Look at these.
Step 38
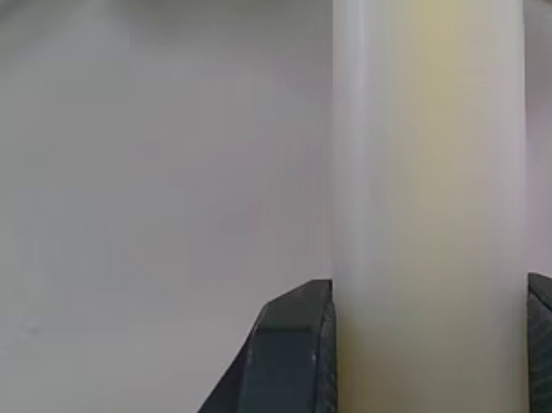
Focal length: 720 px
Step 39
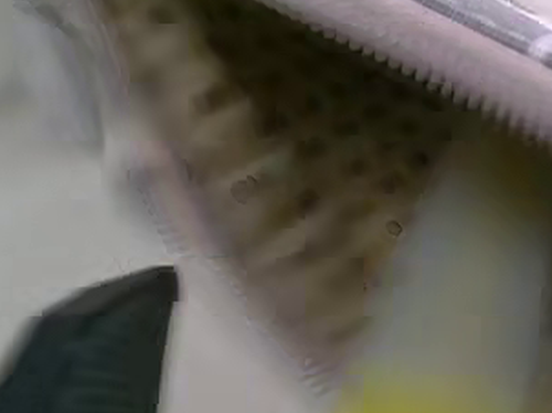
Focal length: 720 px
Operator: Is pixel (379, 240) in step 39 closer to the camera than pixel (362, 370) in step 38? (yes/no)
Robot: No.
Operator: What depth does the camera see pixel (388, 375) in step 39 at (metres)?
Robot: Approx. 0.091 m.
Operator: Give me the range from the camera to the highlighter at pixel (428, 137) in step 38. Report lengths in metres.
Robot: Approx. 0.087 m.
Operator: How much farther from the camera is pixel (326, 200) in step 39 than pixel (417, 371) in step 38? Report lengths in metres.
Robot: 0.026 m.
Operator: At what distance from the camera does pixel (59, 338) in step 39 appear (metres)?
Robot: Approx. 0.073 m.
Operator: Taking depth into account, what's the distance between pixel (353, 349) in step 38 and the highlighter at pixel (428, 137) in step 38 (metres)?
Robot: Approx. 0.027 m.
